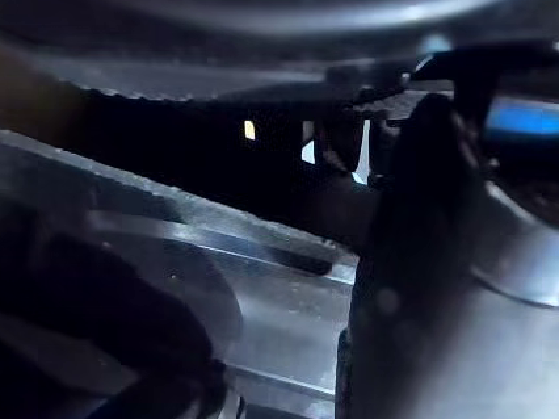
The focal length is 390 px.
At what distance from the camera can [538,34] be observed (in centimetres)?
4.7

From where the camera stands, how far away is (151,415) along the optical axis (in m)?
0.093

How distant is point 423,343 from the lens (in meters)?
0.064

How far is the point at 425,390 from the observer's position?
6.4cm

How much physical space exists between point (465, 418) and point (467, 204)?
0.116ft

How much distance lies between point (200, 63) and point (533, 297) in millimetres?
56

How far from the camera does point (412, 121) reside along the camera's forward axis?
6.5 centimetres

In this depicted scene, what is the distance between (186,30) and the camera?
55mm

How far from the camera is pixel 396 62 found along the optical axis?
0.054 meters

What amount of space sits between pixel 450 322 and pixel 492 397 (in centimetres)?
1.3

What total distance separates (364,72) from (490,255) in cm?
3.1

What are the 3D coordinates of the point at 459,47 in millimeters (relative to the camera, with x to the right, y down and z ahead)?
(24, -22, 51)

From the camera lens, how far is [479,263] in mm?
52

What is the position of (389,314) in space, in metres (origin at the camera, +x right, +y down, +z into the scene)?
(0.020, 0.019, 0.071)

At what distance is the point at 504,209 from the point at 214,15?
0.148 ft

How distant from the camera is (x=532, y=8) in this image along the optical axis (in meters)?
0.045

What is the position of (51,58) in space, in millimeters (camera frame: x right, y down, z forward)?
(-32, -22, 59)

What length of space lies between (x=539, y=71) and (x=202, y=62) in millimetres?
46
